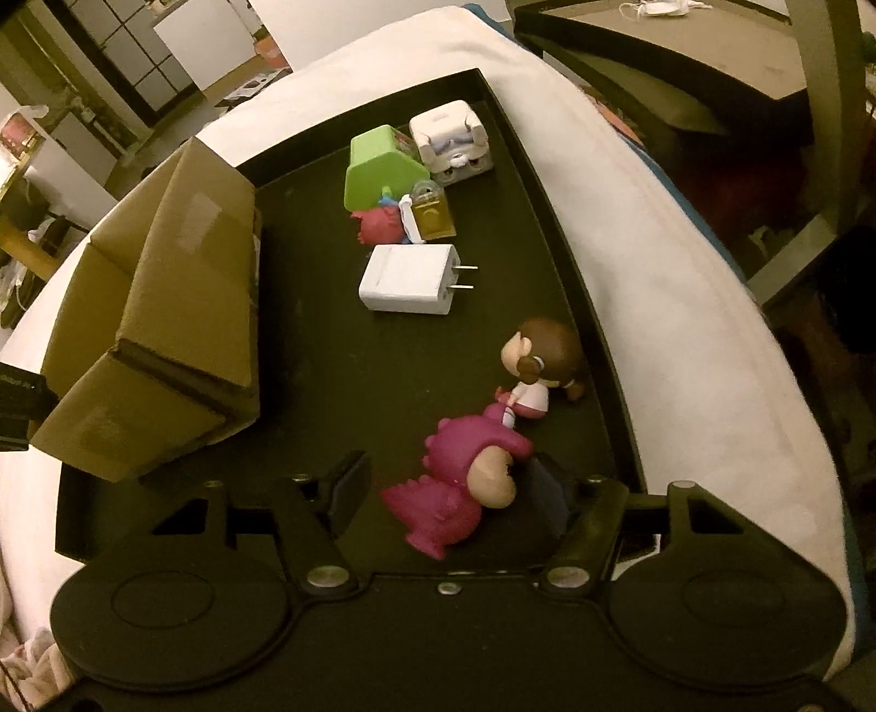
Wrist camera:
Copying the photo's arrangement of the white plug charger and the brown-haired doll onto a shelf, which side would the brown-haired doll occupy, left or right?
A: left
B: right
B
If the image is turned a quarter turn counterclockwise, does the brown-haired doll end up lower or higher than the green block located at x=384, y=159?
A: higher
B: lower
A
